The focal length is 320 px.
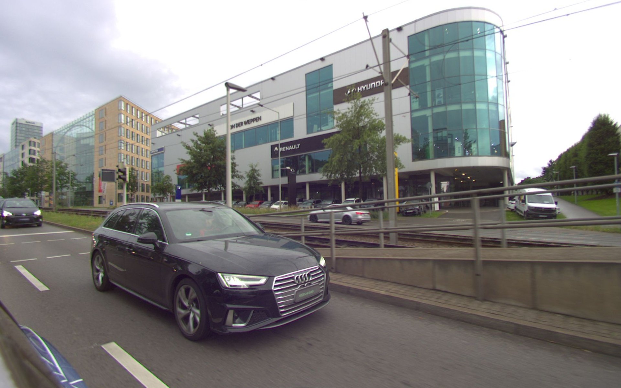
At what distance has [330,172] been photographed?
96.1 feet

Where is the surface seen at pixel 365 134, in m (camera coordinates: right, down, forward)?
(5.07, -4.88, 27.52)

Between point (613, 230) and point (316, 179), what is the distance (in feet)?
102

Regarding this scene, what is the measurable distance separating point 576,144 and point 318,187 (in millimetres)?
47508

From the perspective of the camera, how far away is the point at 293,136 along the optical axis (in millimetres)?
47663

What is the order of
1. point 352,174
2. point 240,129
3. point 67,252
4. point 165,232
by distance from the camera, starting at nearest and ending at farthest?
1. point 165,232
2. point 67,252
3. point 352,174
4. point 240,129

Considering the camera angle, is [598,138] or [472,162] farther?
[598,138]

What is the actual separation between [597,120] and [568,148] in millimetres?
28137

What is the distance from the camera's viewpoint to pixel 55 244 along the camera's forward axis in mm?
10939

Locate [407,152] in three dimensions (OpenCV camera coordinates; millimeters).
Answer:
(11601, -4522, 36725)

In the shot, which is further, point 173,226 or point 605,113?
point 605,113

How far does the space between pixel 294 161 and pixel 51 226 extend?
42935 mm

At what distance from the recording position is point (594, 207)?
113ft

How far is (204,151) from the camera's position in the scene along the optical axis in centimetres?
4335

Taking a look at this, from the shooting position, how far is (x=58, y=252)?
924cm

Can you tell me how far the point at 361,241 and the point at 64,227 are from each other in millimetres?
14885

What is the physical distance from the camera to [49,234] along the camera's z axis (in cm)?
1420

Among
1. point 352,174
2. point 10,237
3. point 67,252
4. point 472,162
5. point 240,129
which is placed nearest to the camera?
point 67,252

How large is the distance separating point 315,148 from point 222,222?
40124 millimetres

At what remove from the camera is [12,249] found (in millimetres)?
9762

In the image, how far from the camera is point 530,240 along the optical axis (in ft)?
42.2

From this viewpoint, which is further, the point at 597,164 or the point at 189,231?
the point at 597,164

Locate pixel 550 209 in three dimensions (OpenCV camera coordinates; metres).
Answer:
(18.64, 1.25, 24.63)
